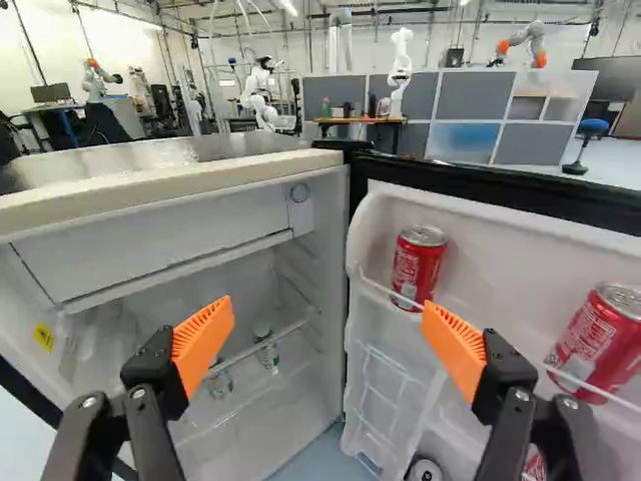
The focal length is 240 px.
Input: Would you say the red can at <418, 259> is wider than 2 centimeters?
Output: yes
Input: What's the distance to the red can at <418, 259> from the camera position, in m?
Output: 0.270 meters from the camera.
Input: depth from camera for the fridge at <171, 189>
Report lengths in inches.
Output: Roughly 9.7 inches.
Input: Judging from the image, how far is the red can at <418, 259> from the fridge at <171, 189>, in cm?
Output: Straight line: 27.3 centimeters.
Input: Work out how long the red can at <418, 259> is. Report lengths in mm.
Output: Probably 88 millimeters.
